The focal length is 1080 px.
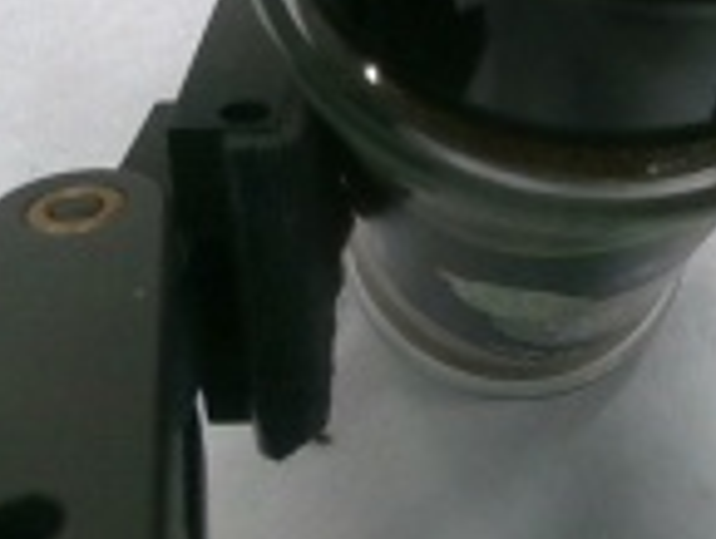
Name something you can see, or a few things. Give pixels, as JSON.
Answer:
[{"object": "jar", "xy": [511, 165]}]

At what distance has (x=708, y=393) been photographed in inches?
5.15

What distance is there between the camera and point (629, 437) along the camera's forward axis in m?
0.13

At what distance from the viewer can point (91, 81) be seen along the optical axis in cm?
15.0

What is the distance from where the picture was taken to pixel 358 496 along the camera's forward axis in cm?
13.2

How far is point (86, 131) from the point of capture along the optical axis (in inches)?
5.85

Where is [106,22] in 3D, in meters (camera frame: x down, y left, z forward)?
(-0.035, 0.035, 0.152)

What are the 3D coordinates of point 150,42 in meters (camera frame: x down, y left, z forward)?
(-0.032, 0.029, 0.151)

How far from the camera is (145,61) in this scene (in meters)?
0.15

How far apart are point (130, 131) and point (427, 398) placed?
54 millimetres

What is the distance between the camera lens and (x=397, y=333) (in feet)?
0.42

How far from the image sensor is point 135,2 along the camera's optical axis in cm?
15.3
